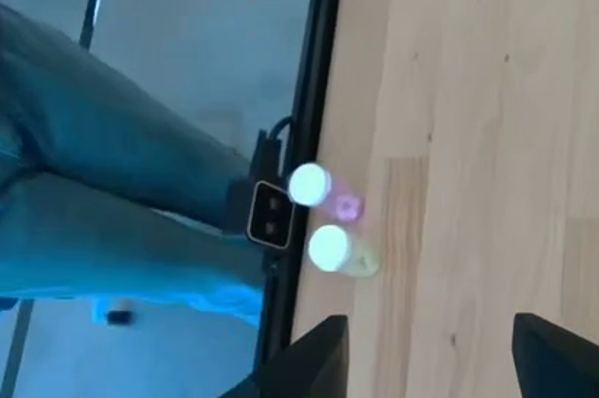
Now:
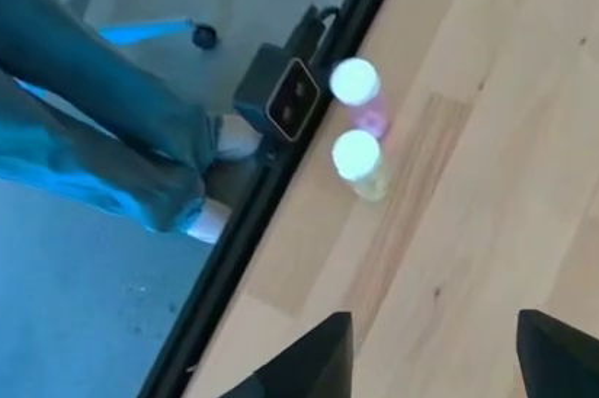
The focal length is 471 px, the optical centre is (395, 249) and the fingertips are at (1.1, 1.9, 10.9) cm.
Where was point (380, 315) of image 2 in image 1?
[410, 378]
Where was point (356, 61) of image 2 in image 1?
[305, 167]
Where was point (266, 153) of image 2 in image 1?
[270, 265]
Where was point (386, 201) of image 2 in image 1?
[381, 270]
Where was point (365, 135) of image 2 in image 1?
[331, 228]
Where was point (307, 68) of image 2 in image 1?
[274, 184]
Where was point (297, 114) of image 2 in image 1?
[280, 224]
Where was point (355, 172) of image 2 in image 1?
[334, 262]
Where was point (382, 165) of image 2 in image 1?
[359, 244]
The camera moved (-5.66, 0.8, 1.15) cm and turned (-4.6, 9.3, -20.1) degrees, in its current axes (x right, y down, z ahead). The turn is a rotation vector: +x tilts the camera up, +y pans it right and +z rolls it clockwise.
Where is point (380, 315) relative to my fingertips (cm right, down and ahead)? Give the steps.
Match in image 1: (410, 378)
Lens distortion: small
With the camera's turn undone = (410, 378) rotated by (4.6, -9.3, 20.1) degrees = (296, 324)
Disparity in x = 296 − 380 = -84 px
Pixels from centre = 296 − 395 = -99 px
Depth = (focal length × move right − pixels from centre × move ahead) ÷ disparity = (471 × (-5.66) − (-99) × 1.15) ÷ (-84) = (-2665.86 − (-113.85)) ÷ (-84) = -2552.01 ÷ (-84) = 30.4 cm
Right of the camera = (x − centre x) × depth ÷ focal length = (380 − 395) × 30.4 ÷ 471 = -1.0 cm
Down from the camera = (y − centre y) × depth ÷ focal length = (315 − 249) × 30.4 ÷ 471 = 4.3 cm
From the fingertips = (right, down, depth) − fingertips = (-1.0, 4.3, 30.4) − (1.1, 1.9, 10.9) = (-2.1, 2.4, 19.5) cm
Between the fingers? no
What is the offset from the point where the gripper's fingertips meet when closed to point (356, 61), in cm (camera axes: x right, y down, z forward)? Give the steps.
Match in image 1: (305, 167)
Lens distortion: small
With the camera's turn undone = (305, 167) rotated by (4.6, -9.3, 20.1) degrees = (265, 82)
Disparity in x = 265 − 356 = -91 px
Pixels from centre = 265 − 395 = -130 px
Depth = (focal length × move right − pixels from centre × move ahead) ÷ disparity = (471 × (-5.66) − (-130) × 1.15) ÷ (-91) = (-2665.86 − (-149.5)) ÷ (-91) = -2516.36 ÷ (-91) = 27.7 cm
Right of the camera = (x − centre x) × depth ÷ focal length = (356 − 395) × 27.7 ÷ 471 = -2.3 cm
Down from the camera = (y − centre y) × depth ÷ focal length = (61 − 249) × 27.7 ÷ 471 = -11.1 cm
From the fingertips = (right, down, depth) − fingertips = (-2.3, -11.1, 27.7) − (1.1, 1.9, 10.9) = (-3.4, -13.0, 16.8) cm
Between the fingers? no
